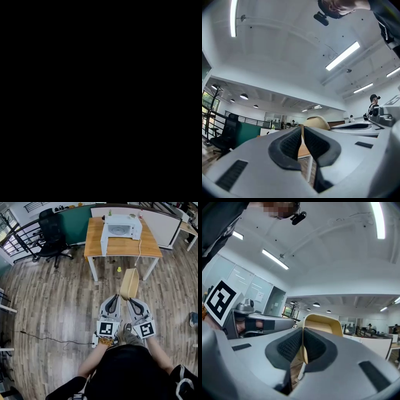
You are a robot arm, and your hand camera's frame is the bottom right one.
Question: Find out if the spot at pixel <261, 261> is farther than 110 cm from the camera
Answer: yes

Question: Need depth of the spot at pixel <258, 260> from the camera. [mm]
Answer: approx. 2337 mm

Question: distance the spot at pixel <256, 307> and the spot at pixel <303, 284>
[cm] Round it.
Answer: approx. 261 cm

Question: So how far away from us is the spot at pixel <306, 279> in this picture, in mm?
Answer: approx. 3022 mm

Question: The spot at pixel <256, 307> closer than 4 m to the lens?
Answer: yes

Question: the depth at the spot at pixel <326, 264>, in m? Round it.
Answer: approx. 2.33 m

